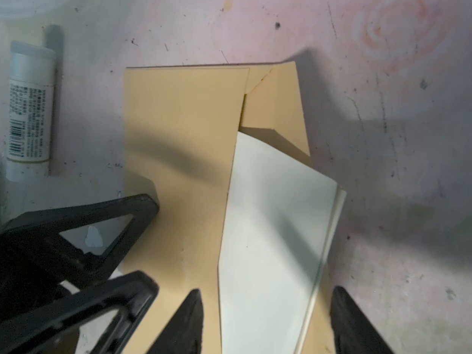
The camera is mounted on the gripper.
<question>If I put my fingers on the right side of the envelope, from the camera's view, are they between the envelope and the letter?</question>
<answer>Yes.</answer>
<question>Suppose wrapping paper unrolled sideways across the frame reached the envelope first and the letter second. Which edge, left or right, did it start at?</question>
<answer>Left.</answer>
